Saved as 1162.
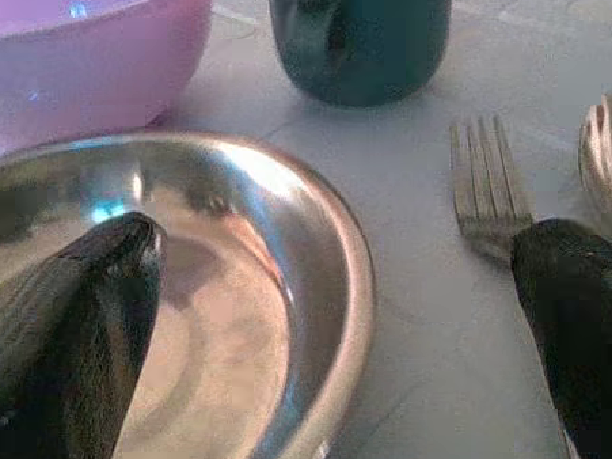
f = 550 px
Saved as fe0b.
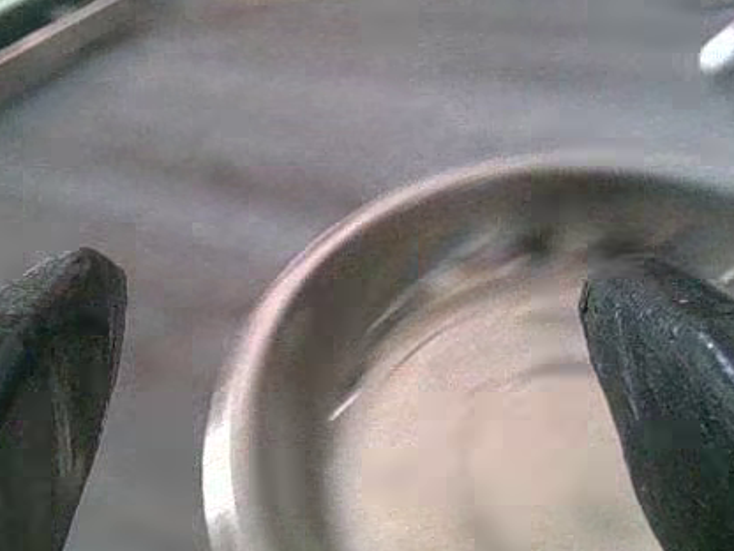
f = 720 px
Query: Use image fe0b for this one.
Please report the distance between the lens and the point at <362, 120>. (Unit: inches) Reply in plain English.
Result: Seen from the camera, the point at <362, 120> lies at a depth of 9.3 inches.
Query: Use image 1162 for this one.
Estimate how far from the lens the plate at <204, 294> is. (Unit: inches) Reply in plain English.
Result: Relative to the camera, the plate at <204, 294> sits at a depth of 5.9 inches.
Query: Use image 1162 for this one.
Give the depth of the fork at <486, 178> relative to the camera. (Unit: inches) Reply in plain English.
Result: The distance from the camera to the fork at <486, 178> is 7.2 inches.
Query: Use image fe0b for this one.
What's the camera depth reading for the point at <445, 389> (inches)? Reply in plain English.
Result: The point at <445, 389> sits 6.1 inches from the camera.
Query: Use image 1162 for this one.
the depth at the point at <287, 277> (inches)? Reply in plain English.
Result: Seen from the camera, the point at <287, 277> lies at a depth of 5.9 inches.
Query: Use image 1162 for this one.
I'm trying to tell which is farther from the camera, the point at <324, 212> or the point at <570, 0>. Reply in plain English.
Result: Between the point at <324, 212> and the point at <570, 0>, the one lying at greater depth is the point at <570, 0>.
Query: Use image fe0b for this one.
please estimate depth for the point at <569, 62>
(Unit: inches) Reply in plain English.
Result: The depth of the point at <569, 62> is 9.8 inches.
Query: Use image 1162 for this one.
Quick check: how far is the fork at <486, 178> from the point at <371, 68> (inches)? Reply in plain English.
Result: From the fork at <486, 178> to the point at <371, 68> it is 2.5 inches.
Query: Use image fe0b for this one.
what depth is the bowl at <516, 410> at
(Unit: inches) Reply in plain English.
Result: The estimated depth of the bowl at <516, 410> from the camera is 5.9 inches.
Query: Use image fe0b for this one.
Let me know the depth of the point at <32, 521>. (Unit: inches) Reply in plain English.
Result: Looking through the camera, the point at <32, 521> is about 2.7 inches away.
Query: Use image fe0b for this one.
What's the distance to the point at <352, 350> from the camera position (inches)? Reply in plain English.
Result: Relative to the camera, the point at <352, 350> sits at a depth of 6.3 inches.
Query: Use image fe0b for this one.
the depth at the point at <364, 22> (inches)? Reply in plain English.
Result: Relative to the camera, the point at <364, 22> sits at a depth of 11.4 inches.
